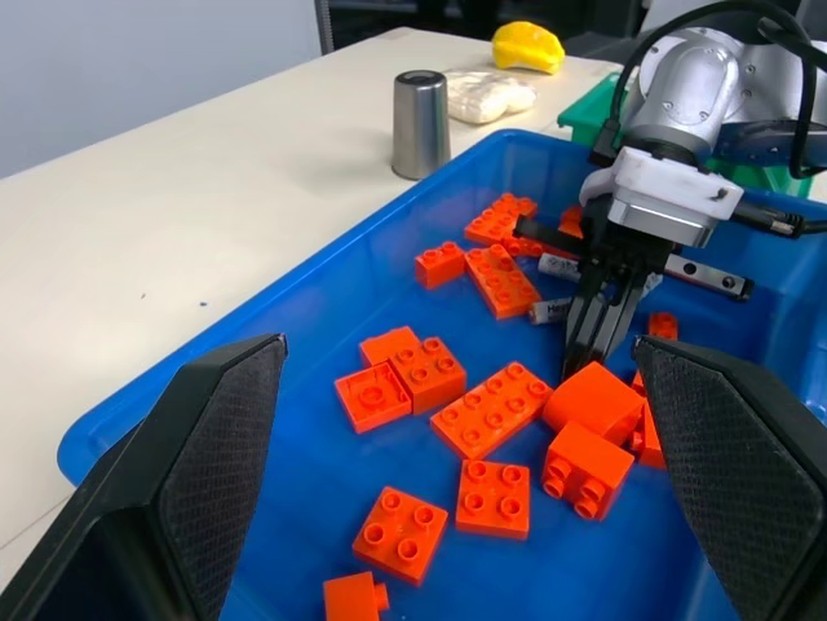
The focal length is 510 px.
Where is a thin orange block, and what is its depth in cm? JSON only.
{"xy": [492, 503], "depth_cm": 21.6}
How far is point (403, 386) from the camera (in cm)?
25.9
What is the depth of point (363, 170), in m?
0.484
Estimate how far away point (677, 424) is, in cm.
8.6
